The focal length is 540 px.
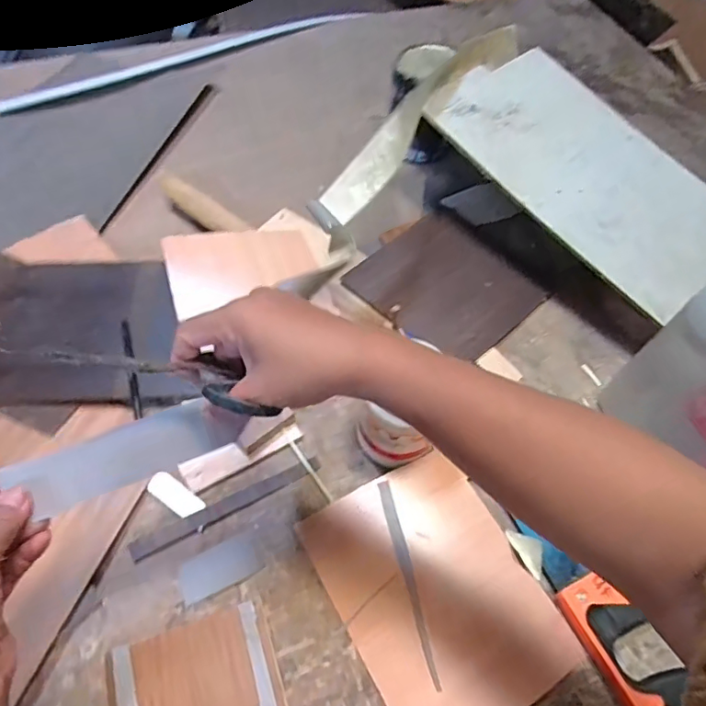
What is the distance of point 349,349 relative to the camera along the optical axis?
1.020 ft

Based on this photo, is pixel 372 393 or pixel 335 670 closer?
pixel 372 393

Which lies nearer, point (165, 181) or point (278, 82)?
point (165, 181)

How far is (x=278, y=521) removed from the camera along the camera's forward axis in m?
0.513

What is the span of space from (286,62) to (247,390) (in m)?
0.742

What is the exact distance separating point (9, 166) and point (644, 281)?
2.788ft

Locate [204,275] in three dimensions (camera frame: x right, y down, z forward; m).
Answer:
(-0.174, -0.091, 0.626)

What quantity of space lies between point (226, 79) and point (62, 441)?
0.638 m

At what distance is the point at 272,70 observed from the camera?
87.0cm

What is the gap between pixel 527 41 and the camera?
1.130 m

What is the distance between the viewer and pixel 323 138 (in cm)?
87.4

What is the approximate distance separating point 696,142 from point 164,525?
1012 millimetres

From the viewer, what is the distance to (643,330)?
60.7cm

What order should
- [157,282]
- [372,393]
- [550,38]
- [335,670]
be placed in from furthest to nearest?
[550,38] → [157,282] → [335,670] → [372,393]

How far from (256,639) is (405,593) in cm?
13.4

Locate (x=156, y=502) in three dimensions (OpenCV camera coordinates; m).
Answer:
(-0.189, 0.144, 0.514)

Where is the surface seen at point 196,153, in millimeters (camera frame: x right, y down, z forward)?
(-243, -309, 831)

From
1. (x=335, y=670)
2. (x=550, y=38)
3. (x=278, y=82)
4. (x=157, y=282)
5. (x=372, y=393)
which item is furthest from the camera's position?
(x=550, y=38)

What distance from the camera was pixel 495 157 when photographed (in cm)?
66.1

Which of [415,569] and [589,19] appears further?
[589,19]

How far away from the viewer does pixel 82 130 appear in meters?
0.810

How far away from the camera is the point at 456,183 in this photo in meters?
0.781

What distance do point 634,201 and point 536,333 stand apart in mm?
207
